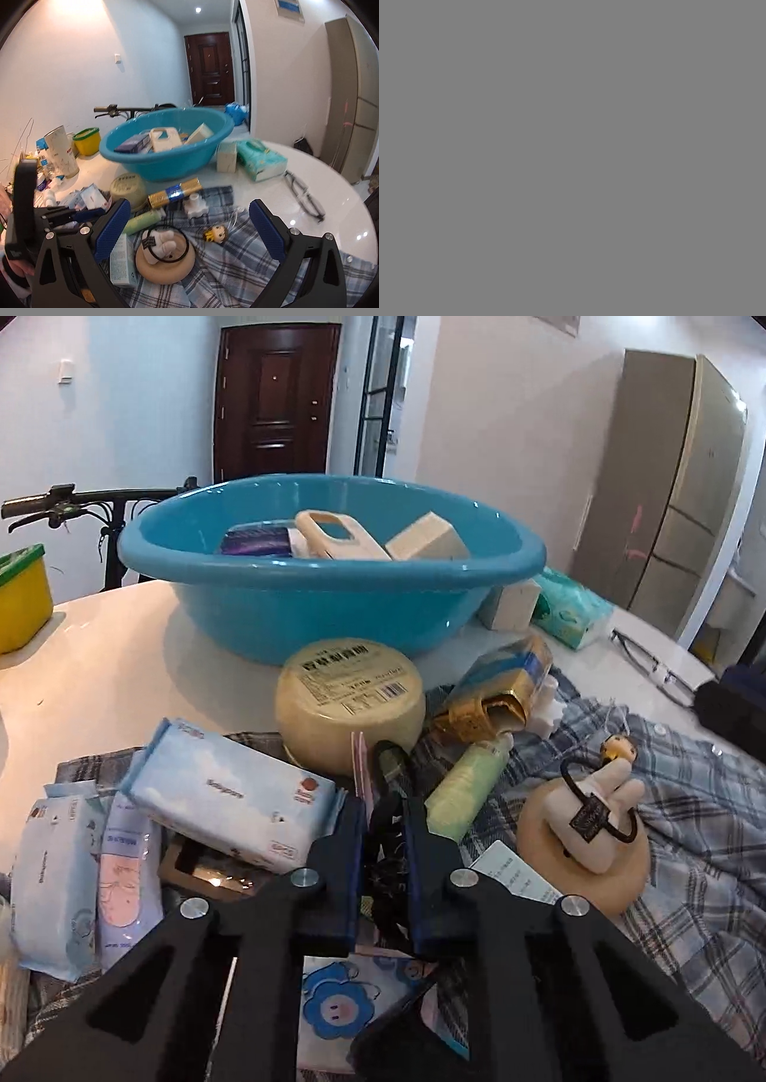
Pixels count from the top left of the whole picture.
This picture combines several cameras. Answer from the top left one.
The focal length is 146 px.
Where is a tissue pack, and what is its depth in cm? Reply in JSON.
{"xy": [260, 159], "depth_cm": 27.2}
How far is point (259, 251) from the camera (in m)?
0.152
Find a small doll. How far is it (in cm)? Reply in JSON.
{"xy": [215, 233], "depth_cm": 17.6}
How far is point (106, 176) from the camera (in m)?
0.359
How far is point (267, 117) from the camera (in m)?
1.287
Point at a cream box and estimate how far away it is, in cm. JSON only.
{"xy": [226, 156], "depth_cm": 30.1}
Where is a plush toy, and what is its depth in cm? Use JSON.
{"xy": [161, 242], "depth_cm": 15.6}
